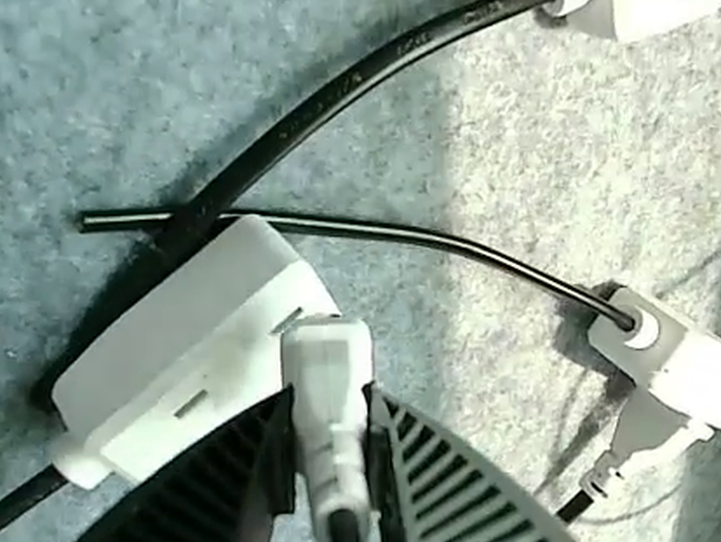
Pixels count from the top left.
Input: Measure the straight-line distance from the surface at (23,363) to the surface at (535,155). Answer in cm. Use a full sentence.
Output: The surface at (23,363) and the surface at (535,155) are 11.6cm apart.
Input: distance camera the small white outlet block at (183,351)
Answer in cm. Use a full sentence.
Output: From the look of it, the small white outlet block at (183,351) is 13.8cm from the camera.
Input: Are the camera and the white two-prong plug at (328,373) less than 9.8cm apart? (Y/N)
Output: N
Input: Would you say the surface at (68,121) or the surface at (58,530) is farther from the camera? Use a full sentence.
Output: In this photo, of the surface at (68,121) and the surface at (58,530), the more distant one is the surface at (58,530).
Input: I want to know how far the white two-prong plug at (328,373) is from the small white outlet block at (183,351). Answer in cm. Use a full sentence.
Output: The small white outlet block at (183,351) lies at a distance from the white two-prong plug at (328,373) of about 2.9cm.
